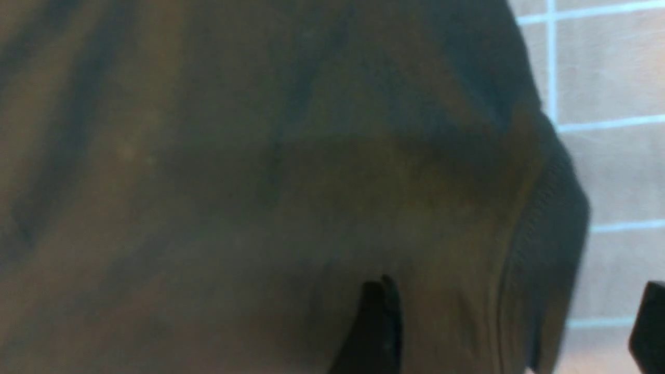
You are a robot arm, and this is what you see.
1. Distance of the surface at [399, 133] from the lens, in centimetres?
16.1
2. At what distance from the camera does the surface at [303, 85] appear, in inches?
6.4
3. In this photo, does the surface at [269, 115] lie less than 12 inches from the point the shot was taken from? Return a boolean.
True
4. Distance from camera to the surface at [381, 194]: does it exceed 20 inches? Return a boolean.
False
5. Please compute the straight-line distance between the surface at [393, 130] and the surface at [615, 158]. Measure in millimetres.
75
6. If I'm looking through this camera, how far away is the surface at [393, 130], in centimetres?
16.1
